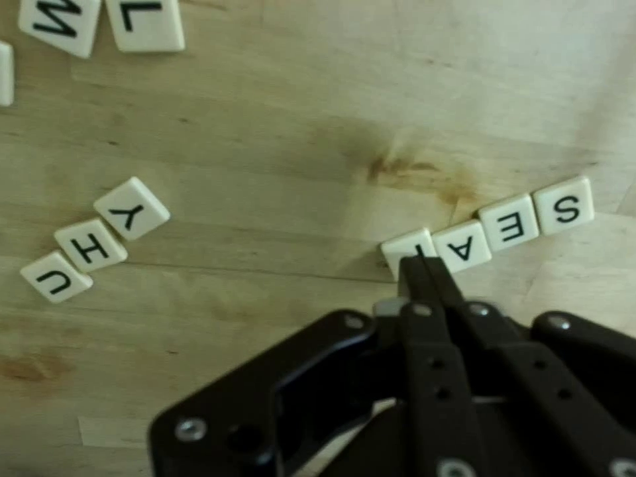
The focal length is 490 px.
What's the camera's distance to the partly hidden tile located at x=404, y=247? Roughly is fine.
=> about 183 mm
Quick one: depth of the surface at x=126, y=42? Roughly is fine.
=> about 141 mm
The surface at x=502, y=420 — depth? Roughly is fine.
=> about 89 mm
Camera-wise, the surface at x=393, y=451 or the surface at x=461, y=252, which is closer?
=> the surface at x=393, y=451
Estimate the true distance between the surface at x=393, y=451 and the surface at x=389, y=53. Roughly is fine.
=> about 112 mm
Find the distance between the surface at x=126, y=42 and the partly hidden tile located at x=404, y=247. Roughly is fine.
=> about 113 mm
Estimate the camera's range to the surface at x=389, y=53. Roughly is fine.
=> about 146 mm
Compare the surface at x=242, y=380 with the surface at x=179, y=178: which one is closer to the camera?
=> the surface at x=242, y=380
